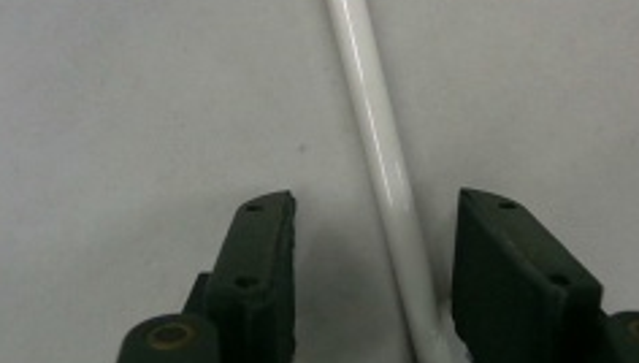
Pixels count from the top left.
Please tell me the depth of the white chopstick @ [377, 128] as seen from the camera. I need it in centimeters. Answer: Around 11.1 cm.
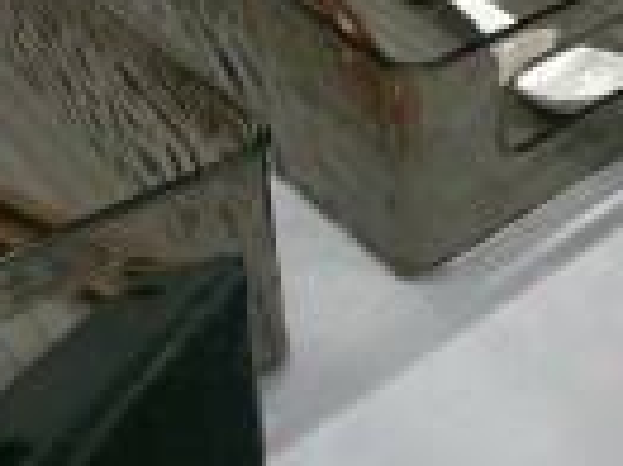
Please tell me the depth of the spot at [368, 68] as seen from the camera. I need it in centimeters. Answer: Around 27.0 cm.
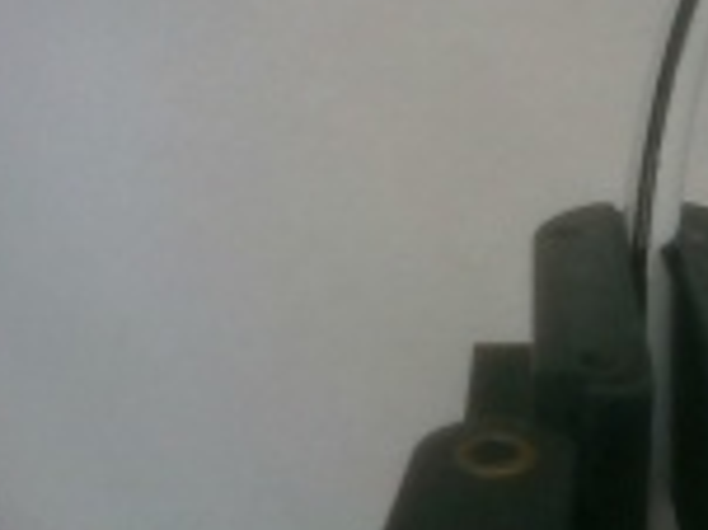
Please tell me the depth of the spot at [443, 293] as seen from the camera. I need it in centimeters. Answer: Around 19.4 cm.
